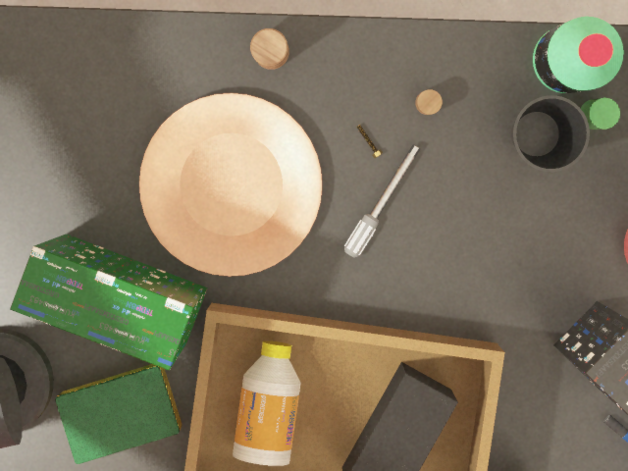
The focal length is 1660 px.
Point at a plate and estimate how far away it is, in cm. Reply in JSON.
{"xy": [231, 184], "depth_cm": 172.2}
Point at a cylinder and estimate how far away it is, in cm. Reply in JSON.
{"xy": [601, 113], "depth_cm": 165.8}
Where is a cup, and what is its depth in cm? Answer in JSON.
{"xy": [550, 133], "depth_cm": 171.8}
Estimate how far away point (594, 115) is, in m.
1.658
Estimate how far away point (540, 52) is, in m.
1.662
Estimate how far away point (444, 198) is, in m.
1.726
